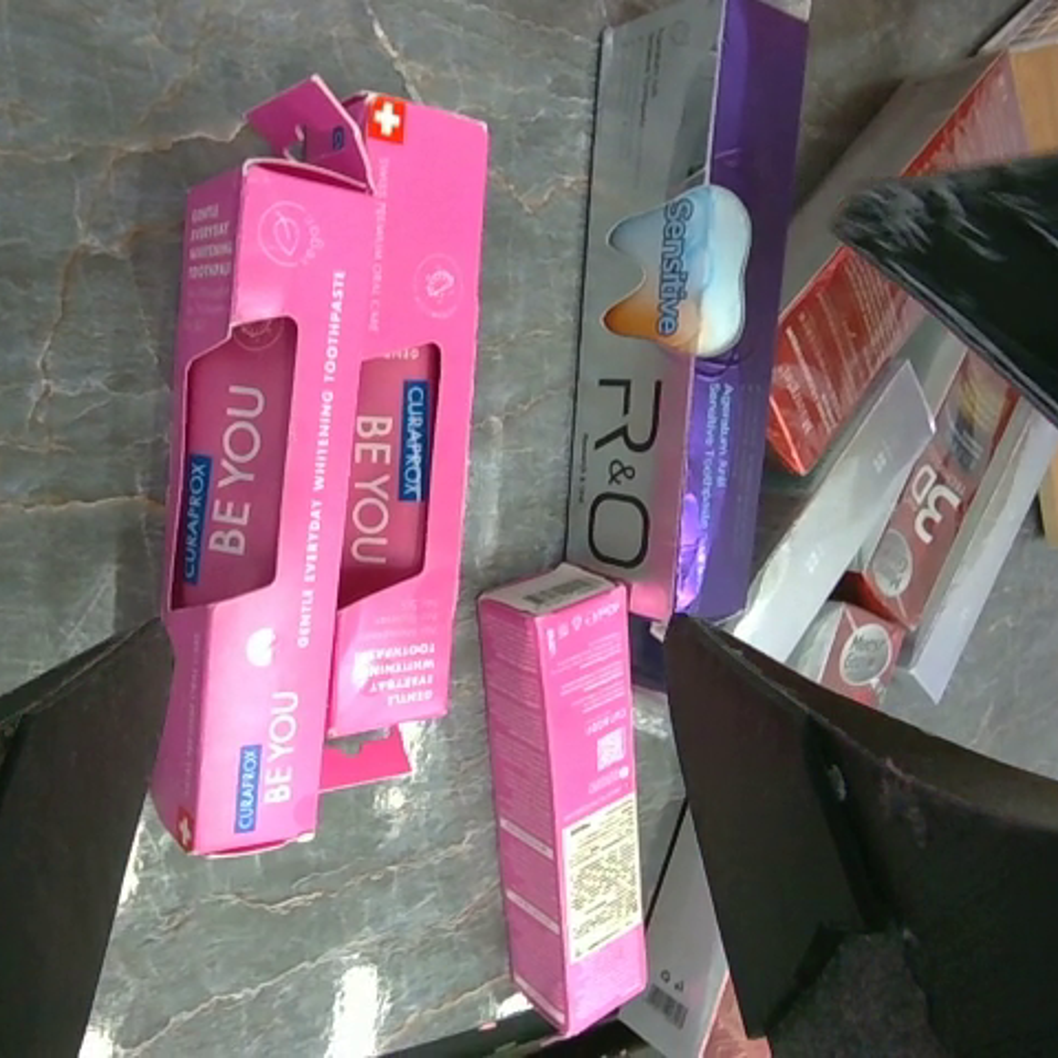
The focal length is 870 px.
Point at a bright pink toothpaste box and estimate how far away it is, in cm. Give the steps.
Pixel: (272, 314)
Endpoints: (230, 852), (290, 94)
Span in pixels = √((290 - 230)² + (852 - 94)²) = 760 px
True span ≈ 17.9 cm
Depth = focal length · true span / span in pixels = 870 · 17.9 / 760 = 20.5 cm
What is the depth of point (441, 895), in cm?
29.9
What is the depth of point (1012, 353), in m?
0.183
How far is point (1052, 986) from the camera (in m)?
0.060
